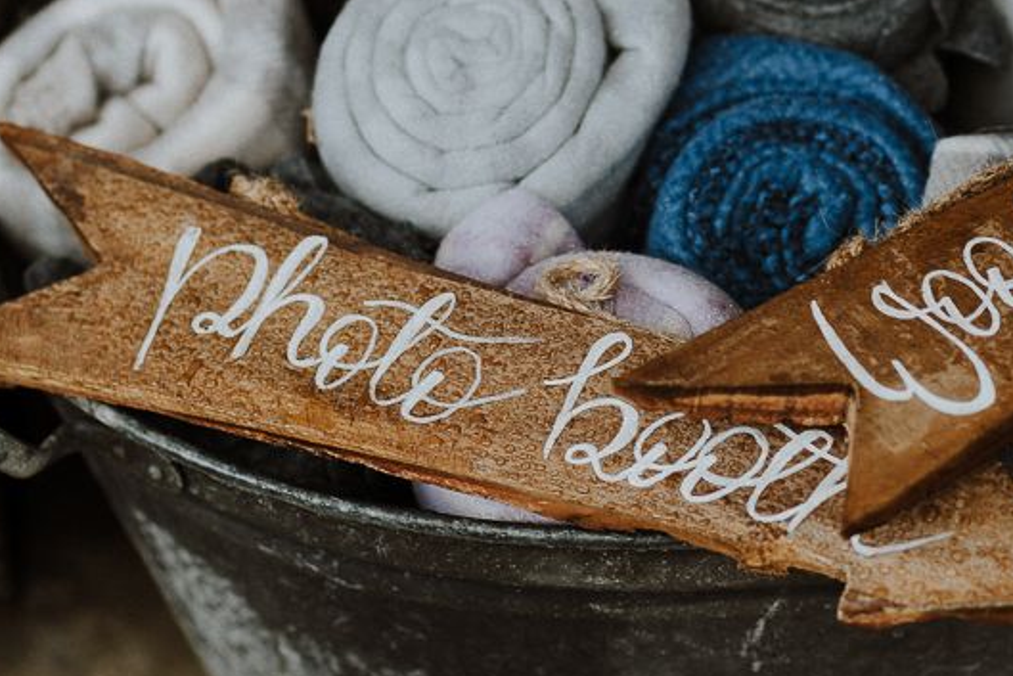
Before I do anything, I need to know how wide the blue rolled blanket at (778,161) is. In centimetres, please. 11.7 centimetres
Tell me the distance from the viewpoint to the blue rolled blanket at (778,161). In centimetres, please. 85.5 centimetres
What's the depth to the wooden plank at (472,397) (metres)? 0.764 metres
